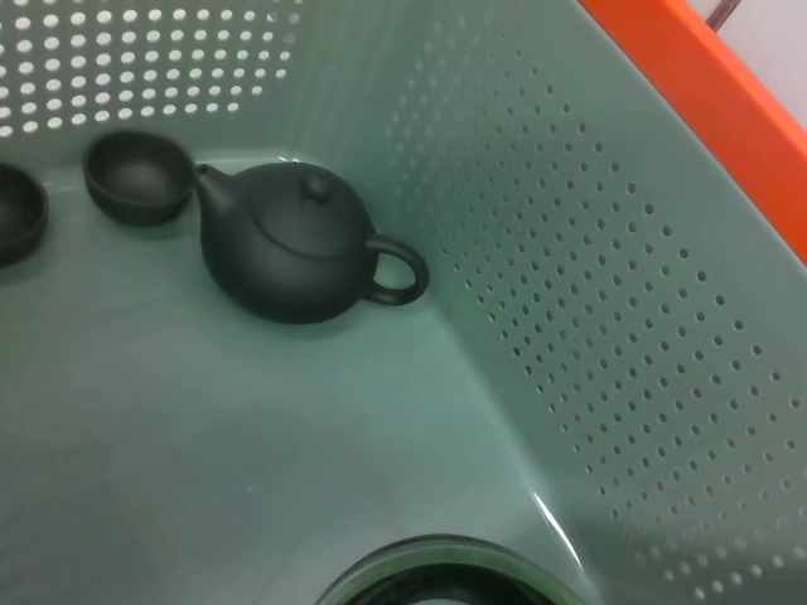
Edge to edge, the black teapot at (296, 259) spans 8.9 centimeters.
